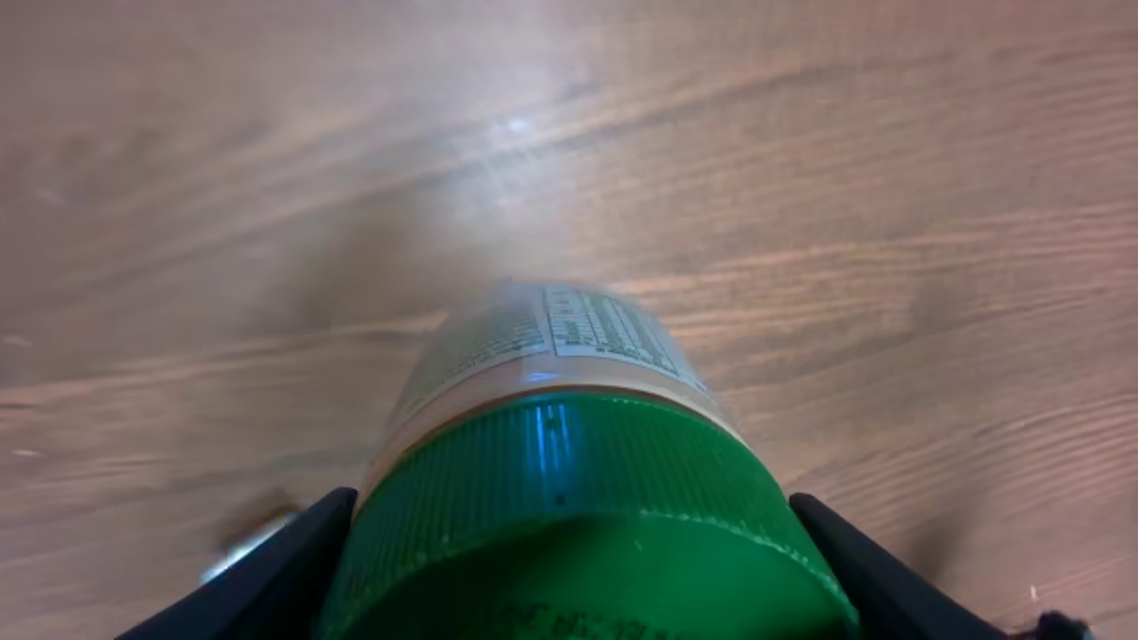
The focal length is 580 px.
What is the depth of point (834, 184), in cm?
39.0
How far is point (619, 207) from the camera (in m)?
0.361
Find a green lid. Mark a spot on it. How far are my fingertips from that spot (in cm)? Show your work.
Where the fingertips would meet: pixel (564, 525), depth ≈ 9.5 cm
Green lid: pixel (582, 518), depth ≈ 6.1 cm
Ahead = object depth - fingertip depth = 6.1 - 9.5 = -3.4 cm
Right of the fingertips ≈ 0.2 cm
Down from the fingertips ≈ -1.3 cm
Total distance = √(ahead² + right² + down²) = √((-3.4)² + 0.2² + (-1.3)²) = 3.6 cm
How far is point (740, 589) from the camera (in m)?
0.064
